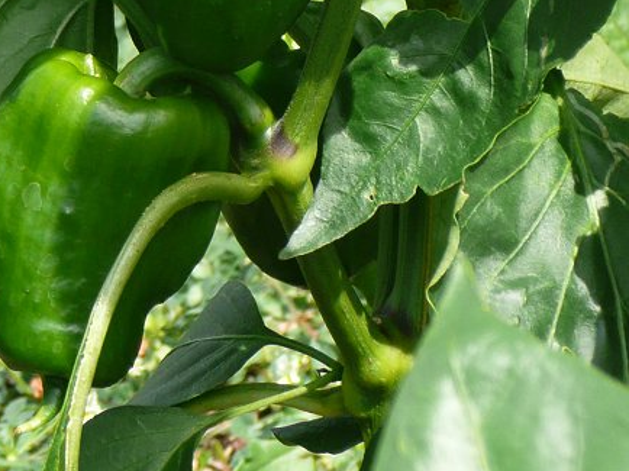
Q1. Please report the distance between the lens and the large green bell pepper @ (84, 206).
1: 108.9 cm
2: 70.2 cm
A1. 2

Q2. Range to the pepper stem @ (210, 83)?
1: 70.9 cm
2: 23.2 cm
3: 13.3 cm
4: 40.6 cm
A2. 1

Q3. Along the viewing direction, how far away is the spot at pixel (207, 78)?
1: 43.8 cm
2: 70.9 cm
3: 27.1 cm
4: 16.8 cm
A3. 2

